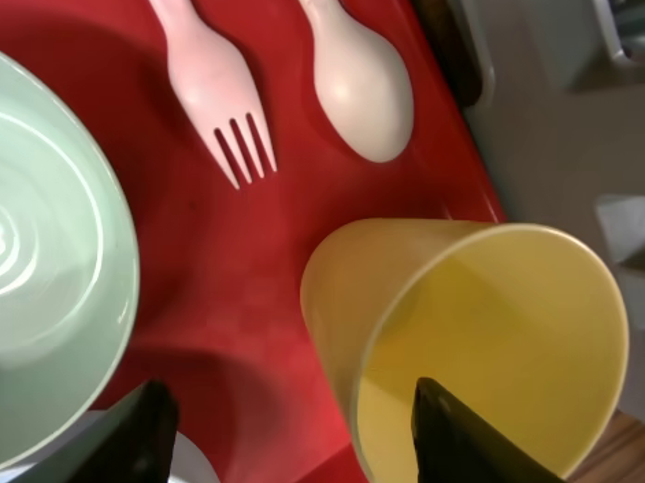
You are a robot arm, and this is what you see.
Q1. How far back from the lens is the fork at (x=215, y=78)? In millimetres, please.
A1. 145

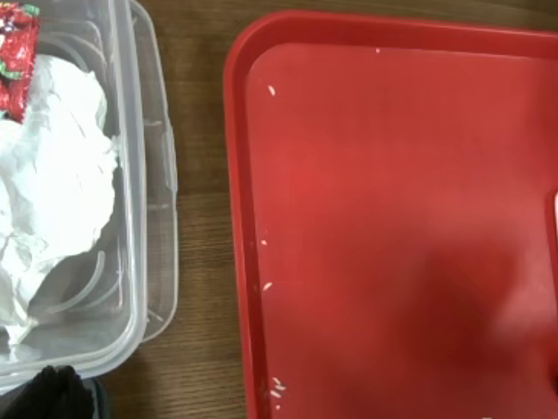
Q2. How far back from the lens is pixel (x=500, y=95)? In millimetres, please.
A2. 340

